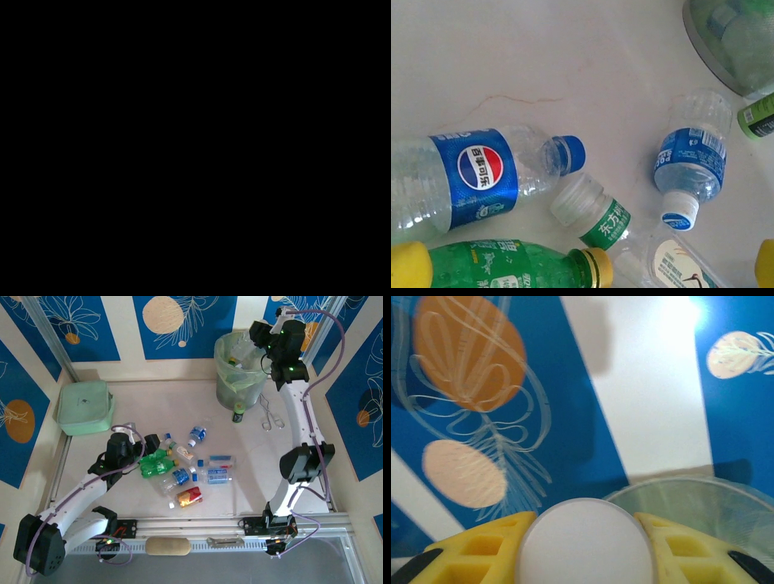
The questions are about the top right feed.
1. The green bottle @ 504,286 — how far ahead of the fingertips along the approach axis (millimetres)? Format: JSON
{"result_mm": 43}
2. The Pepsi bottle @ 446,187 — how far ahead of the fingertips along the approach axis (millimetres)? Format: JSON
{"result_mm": 73}
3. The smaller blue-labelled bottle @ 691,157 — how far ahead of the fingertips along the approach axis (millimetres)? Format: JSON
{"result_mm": 184}
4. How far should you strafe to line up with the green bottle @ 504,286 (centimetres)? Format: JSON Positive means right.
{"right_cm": -4.3}
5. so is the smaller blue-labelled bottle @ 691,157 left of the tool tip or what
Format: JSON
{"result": false}
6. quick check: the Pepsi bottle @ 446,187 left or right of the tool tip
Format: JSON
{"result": "left"}
